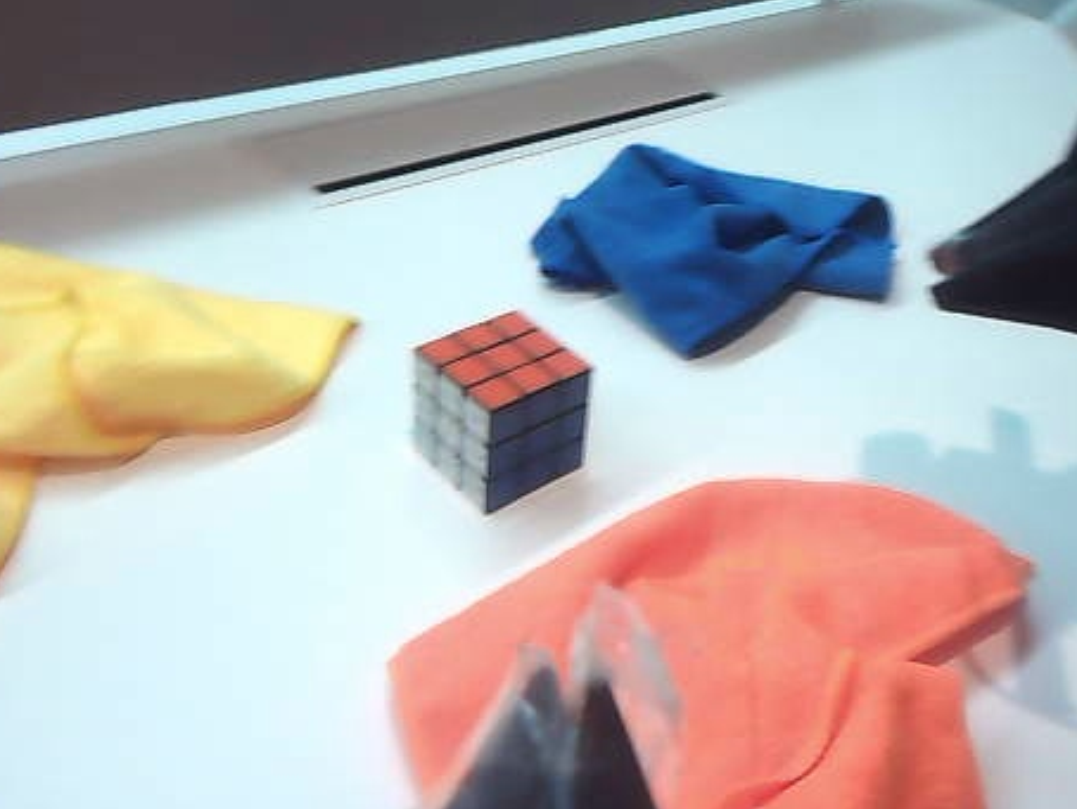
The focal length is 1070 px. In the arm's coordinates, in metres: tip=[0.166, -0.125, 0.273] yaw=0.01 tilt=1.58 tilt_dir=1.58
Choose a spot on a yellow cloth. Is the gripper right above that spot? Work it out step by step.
Yellow cloth: pixel (60, 390)
Going straight down, the gripper lands: below the picture
Gap right in the picture ≈ -0.233 m
Gap up in the picture ≈ 0.307 m
Picture right, in the arm's axes = (cos(yaw), sin(yaw)) = (cos(0.01), sin(0.01)) = (1.000, 0.010)
Picture up, in the arm's axes = (-sin(yaw), cos(yaw)) = (-0.010, 1.000)
Move = gap right × picture right + gap up × picture up = -0.233 × (1.000, 0.010) + 0.307 × (-0.010, 1.000) = (-0.236, 0.305) m
Goal = tip + move = (0.166, -0.125) + (-0.236, 0.305) = (-0.070, 0.180) m
Distance to move = √((-0.236)² + 0.305²) = 0.386 m
Lined up (within 0.02 m)? 0.386 ≥ 0.02, so no
